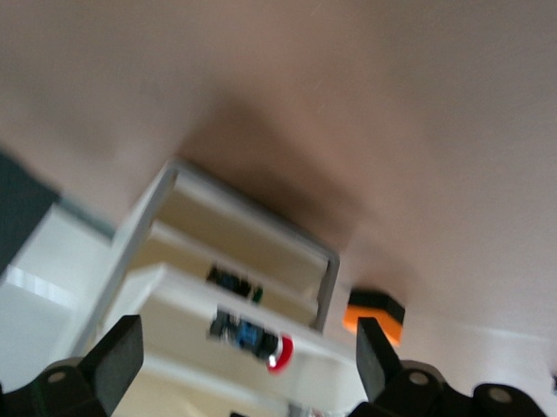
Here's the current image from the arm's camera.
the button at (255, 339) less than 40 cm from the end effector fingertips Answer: yep
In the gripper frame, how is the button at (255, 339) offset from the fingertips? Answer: left by 0.5 cm, down by 8.2 cm, forward by 16.4 cm
